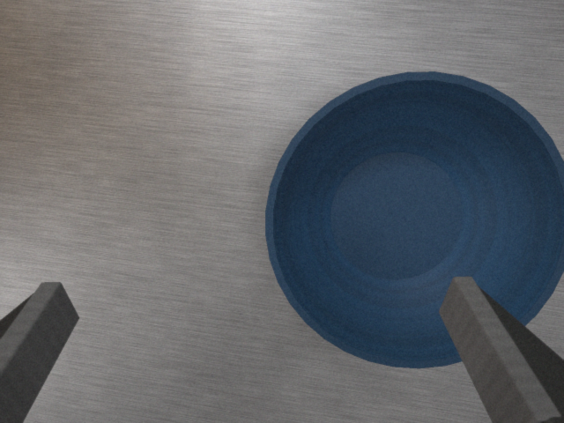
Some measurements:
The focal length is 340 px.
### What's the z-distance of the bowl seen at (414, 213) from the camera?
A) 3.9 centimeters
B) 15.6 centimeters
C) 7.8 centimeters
B) 15.6 centimeters

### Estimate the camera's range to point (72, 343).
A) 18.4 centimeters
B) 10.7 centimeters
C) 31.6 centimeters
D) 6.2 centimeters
A) 18.4 centimeters

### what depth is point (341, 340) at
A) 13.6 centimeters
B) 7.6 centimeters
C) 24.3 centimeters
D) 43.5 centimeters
A) 13.6 centimeters

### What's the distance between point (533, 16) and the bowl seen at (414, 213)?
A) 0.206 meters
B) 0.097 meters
B) 0.097 meters

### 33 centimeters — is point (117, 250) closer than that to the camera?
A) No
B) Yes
B) Yes

